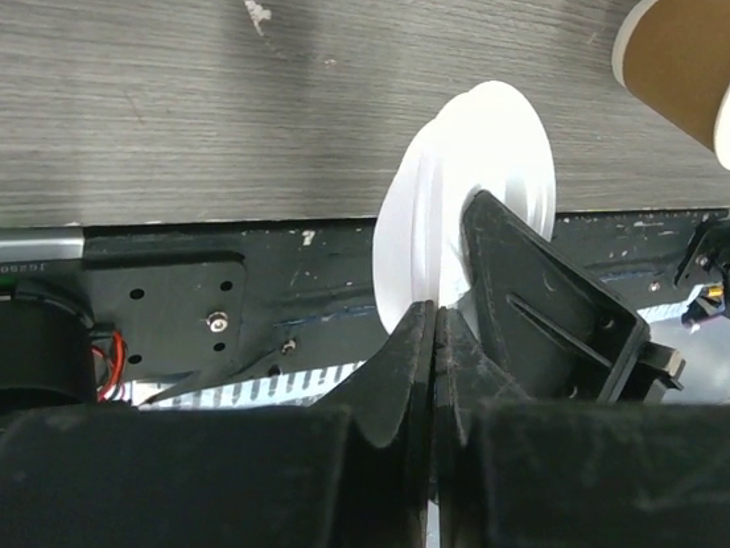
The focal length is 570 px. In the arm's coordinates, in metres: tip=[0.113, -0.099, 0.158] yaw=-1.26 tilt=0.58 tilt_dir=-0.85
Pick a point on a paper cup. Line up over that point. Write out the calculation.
Paper cup: at (724, 61)
Going straight down, the gripper lands at: (261, 101)
Gap right in the picture ≈ 0.204 m
Gap up in the picture ≈ 0.006 m
Picture right, in the arm's axes = (cos(yaw), sin(yaw)) = (cos(-1.26), sin(-1.26)) = (0.306, -0.952)
Picture up, in the arm's axes = (-sin(yaw), cos(yaw)) = (0.952, 0.306)
Move = gap right · picture right + gap up · picture up = 0.204 · (0.306, -0.952) + 0.006 · (0.952, 0.306) = (0.068, -0.192) m
New position = tip + move = (0.113, -0.099) + (0.068, -0.192) = (0.181, -0.291) m
Distance to move = √(0.068² + (-0.192)²) = 0.204 m
Lined up before moving (within 0.02 m)? 0.204 ≥ 0.02, so no
